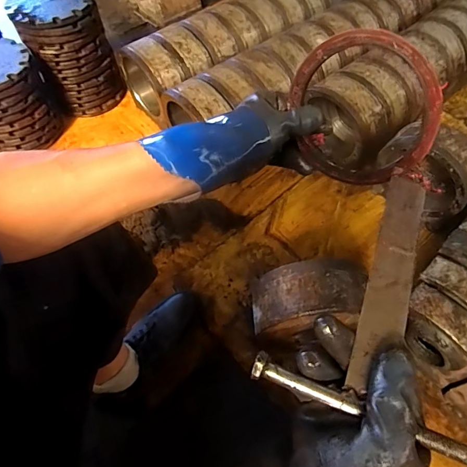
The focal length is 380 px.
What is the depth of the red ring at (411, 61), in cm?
39.9
